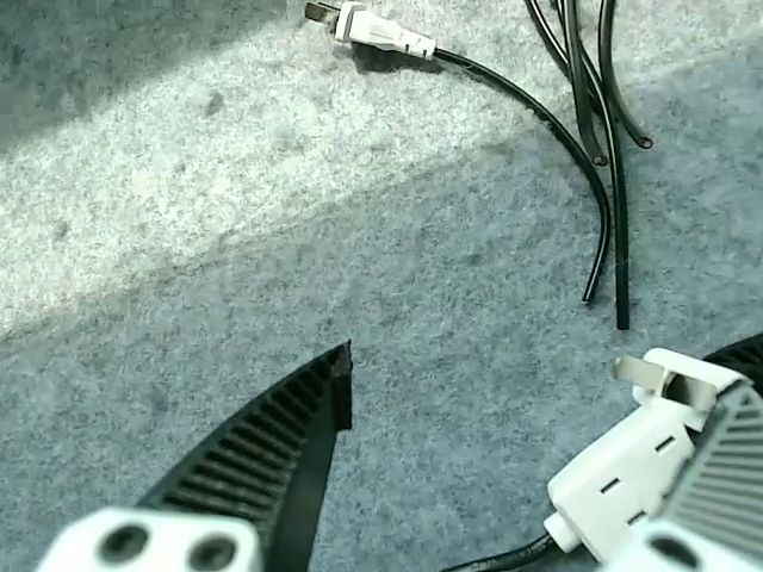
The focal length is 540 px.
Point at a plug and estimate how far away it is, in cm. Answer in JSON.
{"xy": [615, 483], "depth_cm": 17.2}
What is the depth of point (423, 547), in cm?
19.6
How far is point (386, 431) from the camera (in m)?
0.204
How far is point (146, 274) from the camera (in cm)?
22.7
